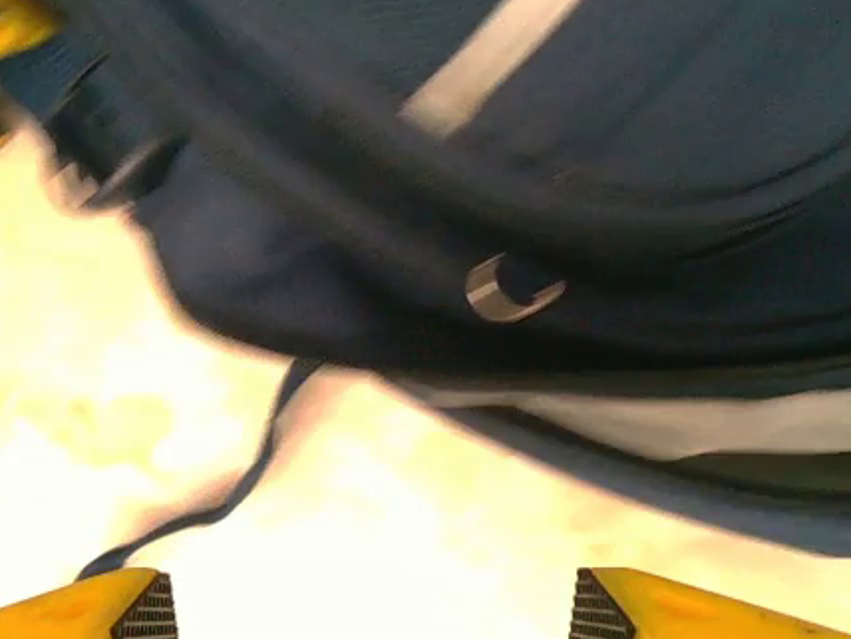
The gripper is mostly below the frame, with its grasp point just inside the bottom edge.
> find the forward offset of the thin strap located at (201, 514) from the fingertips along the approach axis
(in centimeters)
About 12.4 cm
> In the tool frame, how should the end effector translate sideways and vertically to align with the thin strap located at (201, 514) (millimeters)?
Left: 53 mm, down: 90 mm
